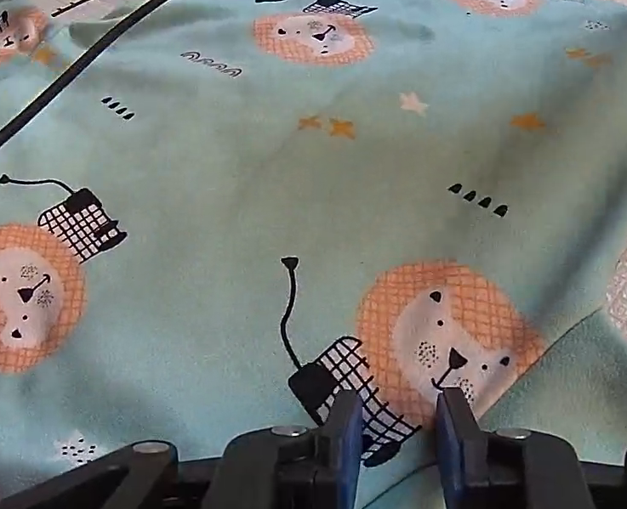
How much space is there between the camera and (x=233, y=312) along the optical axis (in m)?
0.195

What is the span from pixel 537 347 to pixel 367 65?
0.565ft

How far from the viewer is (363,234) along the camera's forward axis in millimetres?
215

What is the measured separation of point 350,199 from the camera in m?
0.228

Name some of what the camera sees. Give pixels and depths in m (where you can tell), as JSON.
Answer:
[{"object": "pale green sweatshirt", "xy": [267, 161], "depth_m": 0.246}, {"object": "black cable", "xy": [80, 67]}]

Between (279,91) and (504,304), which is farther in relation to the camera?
(279,91)

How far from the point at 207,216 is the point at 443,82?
0.128m

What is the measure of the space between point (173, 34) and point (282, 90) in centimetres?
9.5

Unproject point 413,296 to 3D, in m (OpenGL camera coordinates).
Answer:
(0.031, -0.013, -0.194)

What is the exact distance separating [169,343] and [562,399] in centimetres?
11.5

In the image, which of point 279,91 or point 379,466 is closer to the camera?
point 379,466

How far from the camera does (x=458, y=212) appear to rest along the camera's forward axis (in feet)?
0.718

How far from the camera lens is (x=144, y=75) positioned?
0.987 feet

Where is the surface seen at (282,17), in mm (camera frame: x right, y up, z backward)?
(-19, 131, -334)

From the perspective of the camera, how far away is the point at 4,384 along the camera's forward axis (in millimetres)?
178

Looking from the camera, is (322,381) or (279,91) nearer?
(322,381)

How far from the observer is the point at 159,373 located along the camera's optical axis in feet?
0.586

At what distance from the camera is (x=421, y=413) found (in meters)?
0.166
